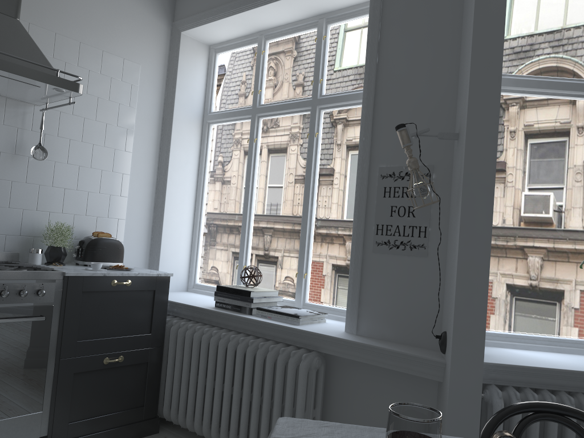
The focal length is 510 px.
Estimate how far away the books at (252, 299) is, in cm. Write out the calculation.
Edges: (214, 295), (282, 301)
Real span ≈ 44.3 cm
Span in the image = √((282 − 214)² + (301 − 295)²) = 68 px
Depth = focal length × real span ÷ span in the image = 510 × 44.3 ÷ 68 = 332.2 cm
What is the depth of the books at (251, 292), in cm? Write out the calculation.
Edges: (216, 289), (278, 293)
Real span ≈ 41.0 cm
Span in the image = √((278 − 216)² + (293 − 289)²) = 62 px
Depth = focal length × real span ÷ span in the image = 510 × 41.0 ÷ 62 = 337.3 cm
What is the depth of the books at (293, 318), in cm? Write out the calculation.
Edges: (255, 315), (325, 321)
Real span ≈ 42.1 cm
Span in the image = √((325 − 255)² + (321 − 315)²) = 70 px
Depth = focal length × real span ÷ span in the image = 510 × 42.1 ÷ 70 = 306.7 cm
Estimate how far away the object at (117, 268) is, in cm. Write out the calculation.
Edges: (102, 267), (133, 269)
Real span ≈ 20.0 cm
Span in the image = √((133 − 102)² + (269 − 267)²) = 31 px
Depth = focal length × real span ÷ span in the image = 510 × 20.0 ÷ 31 = 329.0 cm
